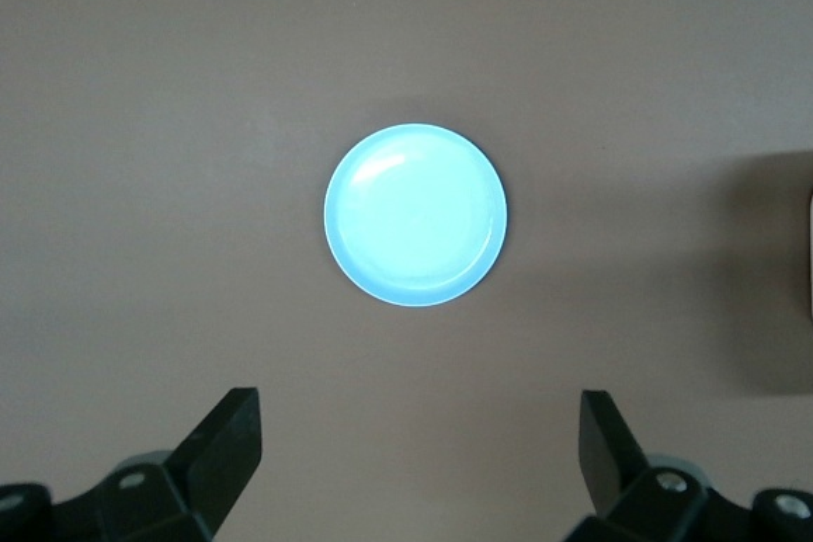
Would the hand remain short of the blue plate near column 416, row 212 following a 0.29 m forward move along its axis? Write 1 for yes and 0 for no. Answer: 1
If I want the fingers aimed exactly at the blue plate near column 416, row 212, how do I shift them without going forward? Reply in plain English. Answer: Move the gripper 0.029 m to the left and 0.030 m up.
